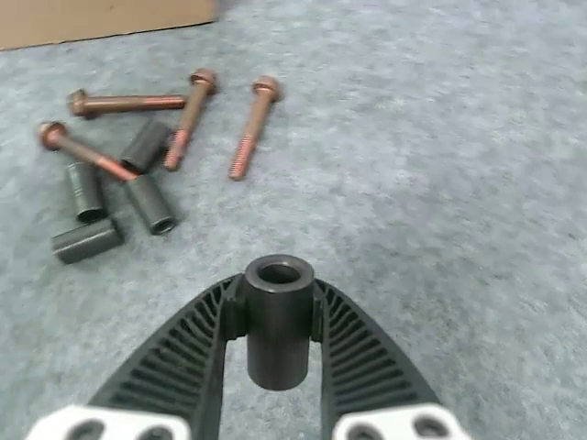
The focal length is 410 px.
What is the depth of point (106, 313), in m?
0.234
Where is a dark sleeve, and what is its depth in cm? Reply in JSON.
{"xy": [277, 321], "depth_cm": 12.0}
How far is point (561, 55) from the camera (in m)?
0.307
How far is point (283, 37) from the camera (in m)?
0.314
